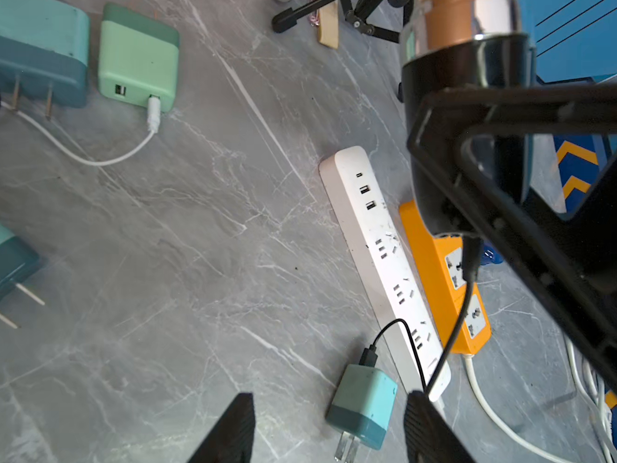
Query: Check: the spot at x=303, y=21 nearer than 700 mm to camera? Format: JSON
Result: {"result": true}
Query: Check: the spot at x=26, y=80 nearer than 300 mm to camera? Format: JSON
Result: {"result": true}
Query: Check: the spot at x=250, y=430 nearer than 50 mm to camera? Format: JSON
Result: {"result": false}
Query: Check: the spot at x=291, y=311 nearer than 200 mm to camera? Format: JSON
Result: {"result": false}
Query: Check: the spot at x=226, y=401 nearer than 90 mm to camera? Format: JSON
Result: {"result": false}
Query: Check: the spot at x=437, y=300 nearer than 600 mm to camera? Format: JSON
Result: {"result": true}
